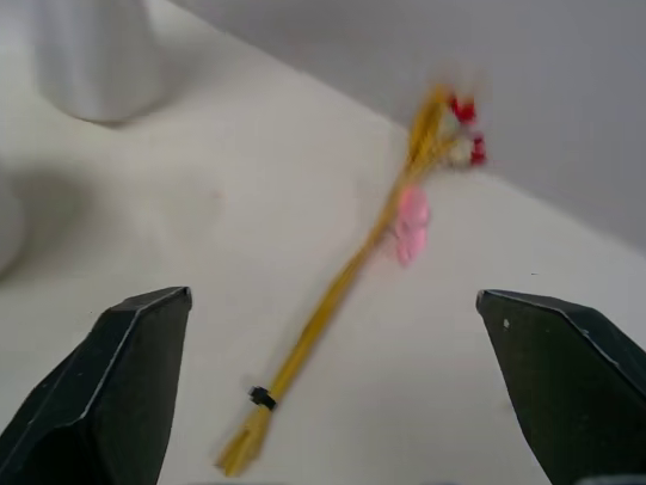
- how far is it pixel (346, 329) to pixel (128, 327)
Measure in inches. No need to be exact. Number only.
= 8
- how far is it pixel (96, 90) to pixel (561, 323)
Measure in inches. No need to be exact. Number only.
= 11
- how far is it pixel (608, 424) to pixel (29, 5)
Measure in inches. No need to be exact. Number only.
= 12
- From where this photo was taken, how far away is pixel (346, 329)? Measure in inches. No need to be exact. Number only.
= 11
- What's the range from the camera to pixel (128, 327)? Measure in inches. No need to be exact. Number only.
= 3
